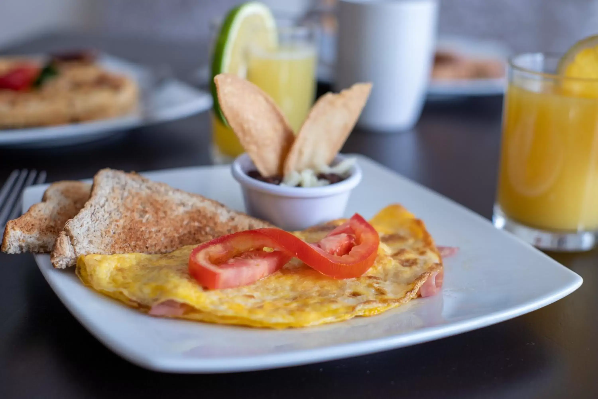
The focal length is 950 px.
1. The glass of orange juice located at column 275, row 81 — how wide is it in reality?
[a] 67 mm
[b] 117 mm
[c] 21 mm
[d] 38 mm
[a]
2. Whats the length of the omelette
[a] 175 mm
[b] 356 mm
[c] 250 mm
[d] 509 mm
[a]
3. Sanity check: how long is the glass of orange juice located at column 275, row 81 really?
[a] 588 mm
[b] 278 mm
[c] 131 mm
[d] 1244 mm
[c]
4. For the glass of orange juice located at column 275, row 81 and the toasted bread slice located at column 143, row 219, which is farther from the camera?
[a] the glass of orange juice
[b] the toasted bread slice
[a]
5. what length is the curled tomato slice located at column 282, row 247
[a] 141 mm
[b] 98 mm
[b]
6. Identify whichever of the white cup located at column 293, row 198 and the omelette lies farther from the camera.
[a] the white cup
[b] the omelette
[a]
